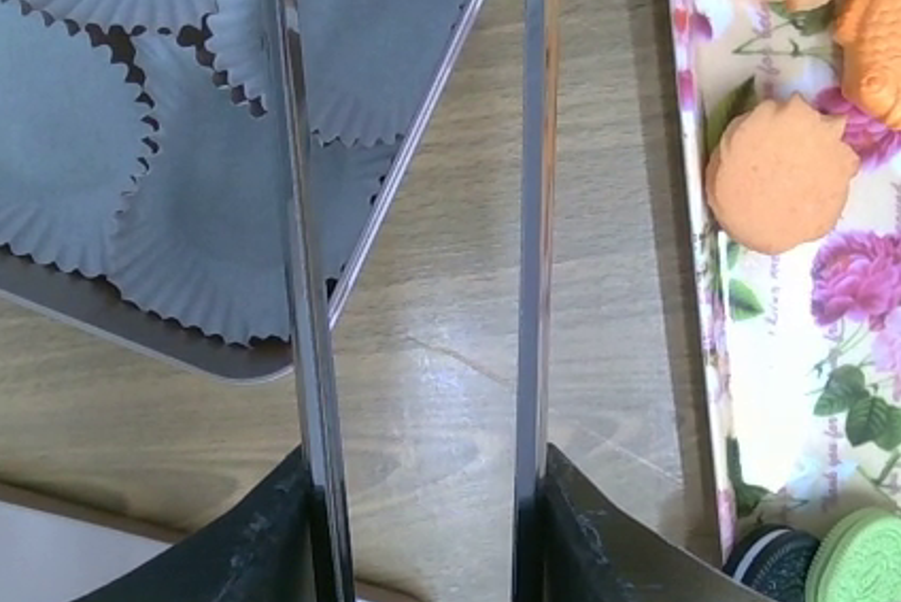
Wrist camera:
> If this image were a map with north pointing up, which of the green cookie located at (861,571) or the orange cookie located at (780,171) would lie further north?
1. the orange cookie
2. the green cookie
1.
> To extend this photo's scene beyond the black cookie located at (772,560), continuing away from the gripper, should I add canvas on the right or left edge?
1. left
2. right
2.
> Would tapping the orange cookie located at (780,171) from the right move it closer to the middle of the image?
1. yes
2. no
1.
